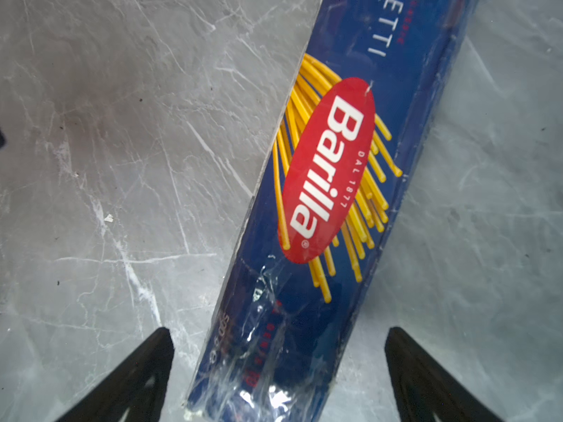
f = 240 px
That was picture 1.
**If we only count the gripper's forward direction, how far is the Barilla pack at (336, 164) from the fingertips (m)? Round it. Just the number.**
0.04

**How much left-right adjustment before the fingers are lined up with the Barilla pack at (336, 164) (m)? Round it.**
0.03 to the right

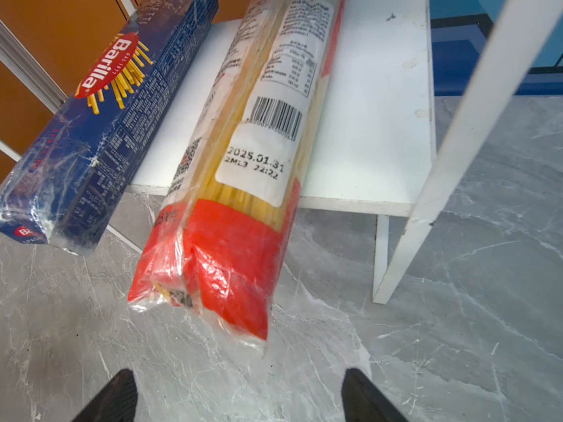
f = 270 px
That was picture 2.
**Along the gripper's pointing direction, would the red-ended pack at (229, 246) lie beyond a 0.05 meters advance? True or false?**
False

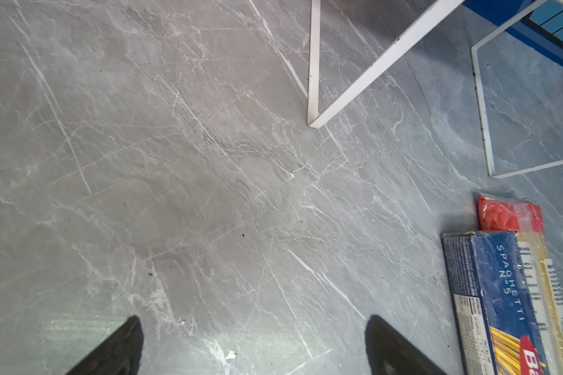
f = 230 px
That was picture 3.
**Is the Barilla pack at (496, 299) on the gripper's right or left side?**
right

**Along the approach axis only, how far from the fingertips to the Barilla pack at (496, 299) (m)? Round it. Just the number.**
0.10

